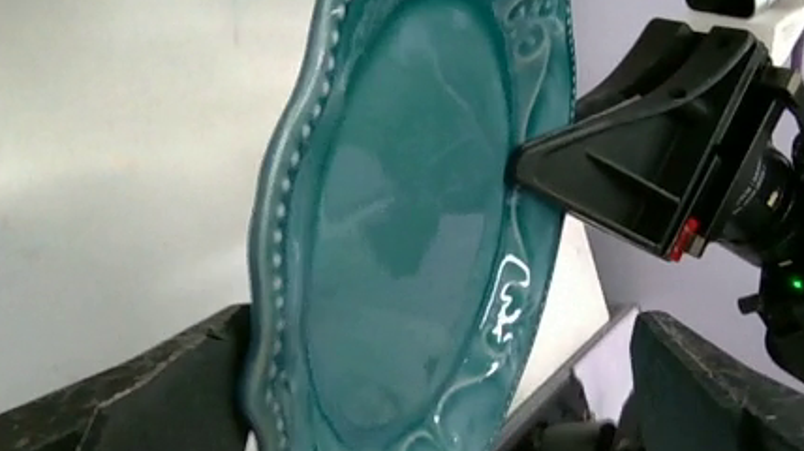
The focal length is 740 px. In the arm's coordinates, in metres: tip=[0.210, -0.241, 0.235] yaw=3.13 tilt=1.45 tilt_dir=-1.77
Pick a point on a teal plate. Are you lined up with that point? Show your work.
Teal plate: at (401, 264)
Where the gripper would land, going straight down: (299, 356)
Gap right in the image ≈ 0.036 m
Gap up in the image ≈ 0.037 m
Image right, in the arm's axes = (cos(yaw), sin(yaw)) = (cos(3.13), sin(3.13)) = (-1.000, 0.012)
Image up, in the arm's axes = (-sin(yaw), cos(yaw)) = (-0.012, -1.000)
Move = gap right · image right + gap up · image up = 0.036 · (-1.000, 0.012) + 0.037 · (-0.012, -1.000) = (-0.036, -0.037) m
Target = tip + move = (0.210, -0.241) + (-0.036, -0.037) = (0.174, -0.278) m
Distance to move = √((-0.036)² + (-0.037)²) = 0.052 m
Lined up (within 0.02 m)? 0.052 ≥ 0.02, so no
